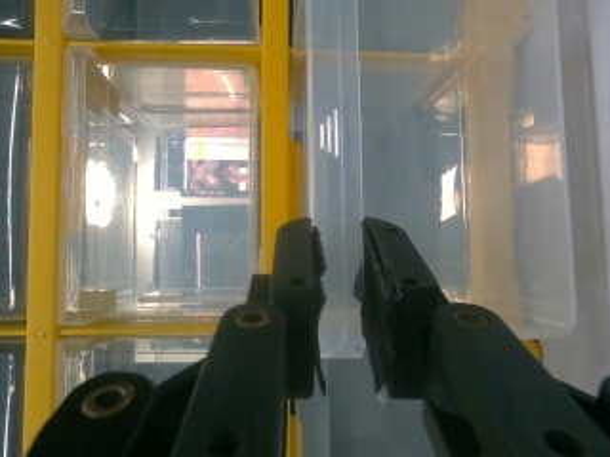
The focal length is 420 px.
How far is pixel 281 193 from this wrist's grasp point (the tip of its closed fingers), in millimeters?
69

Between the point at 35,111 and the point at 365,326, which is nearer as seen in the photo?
the point at 365,326

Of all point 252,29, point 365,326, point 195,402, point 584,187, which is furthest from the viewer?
point 252,29

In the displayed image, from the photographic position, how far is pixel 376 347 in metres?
0.09

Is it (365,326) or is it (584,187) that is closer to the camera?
(365,326)

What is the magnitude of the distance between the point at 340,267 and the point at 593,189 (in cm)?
11.4

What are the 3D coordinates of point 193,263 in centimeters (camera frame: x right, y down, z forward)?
(-5.5, 1.7, 20.4)

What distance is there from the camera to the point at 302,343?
77 millimetres

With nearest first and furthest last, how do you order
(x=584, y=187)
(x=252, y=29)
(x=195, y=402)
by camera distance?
(x=195, y=402) < (x=584, y=187) < (x=252, y=29)

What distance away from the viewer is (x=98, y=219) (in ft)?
0.61

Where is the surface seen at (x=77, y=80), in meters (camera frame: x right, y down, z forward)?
(-0.099, -0.064, 0.177)

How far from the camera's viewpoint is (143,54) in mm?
180

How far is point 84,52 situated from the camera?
0.18 m

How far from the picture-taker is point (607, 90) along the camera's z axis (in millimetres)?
145

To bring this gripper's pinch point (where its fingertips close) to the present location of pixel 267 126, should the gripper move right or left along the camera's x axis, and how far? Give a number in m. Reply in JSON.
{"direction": "left", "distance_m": 0.024}

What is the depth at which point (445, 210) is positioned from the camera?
0.635 feet

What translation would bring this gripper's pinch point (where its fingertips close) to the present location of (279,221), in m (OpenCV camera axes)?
(-0.019, -0.010, 0.063)

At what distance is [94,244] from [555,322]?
0.644 ft

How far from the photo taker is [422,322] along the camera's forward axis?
7.7cm

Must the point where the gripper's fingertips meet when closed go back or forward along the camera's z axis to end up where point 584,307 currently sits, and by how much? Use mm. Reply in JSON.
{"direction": "forward", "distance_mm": 37}

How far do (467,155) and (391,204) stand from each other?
0.04 meters

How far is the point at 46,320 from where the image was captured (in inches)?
6.35

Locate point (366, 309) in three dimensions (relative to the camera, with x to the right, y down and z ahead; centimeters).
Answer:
(1.4, 1.8, 9.2)

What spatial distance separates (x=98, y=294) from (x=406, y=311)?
15.1 cm

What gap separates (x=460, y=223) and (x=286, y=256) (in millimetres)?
129

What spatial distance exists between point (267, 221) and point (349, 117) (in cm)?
8.8

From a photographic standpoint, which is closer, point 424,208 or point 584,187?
point 584,187
